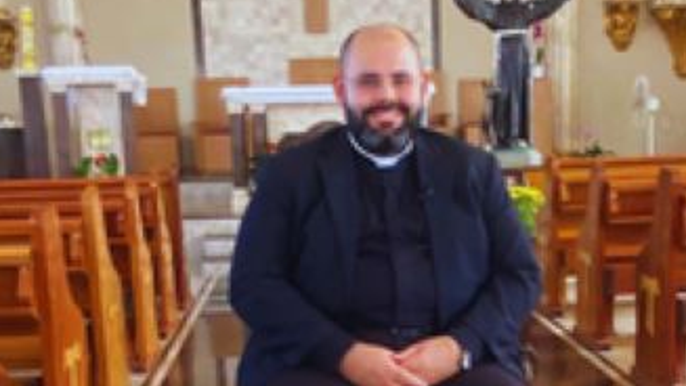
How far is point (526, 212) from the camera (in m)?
5.246
